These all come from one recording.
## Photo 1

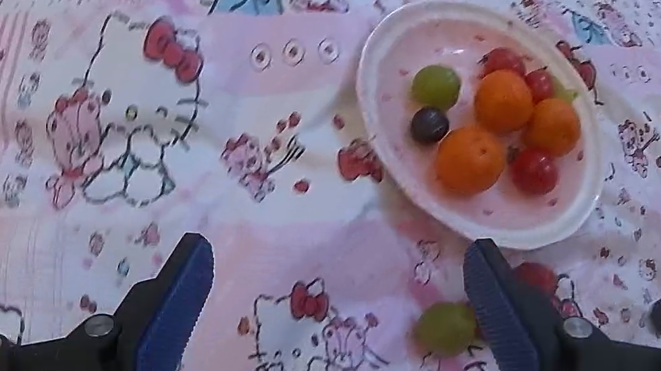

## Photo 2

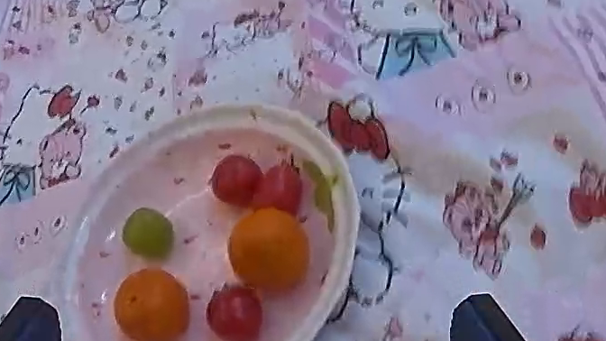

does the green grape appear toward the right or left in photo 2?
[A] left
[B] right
A
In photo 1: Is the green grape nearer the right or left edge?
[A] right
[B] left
A
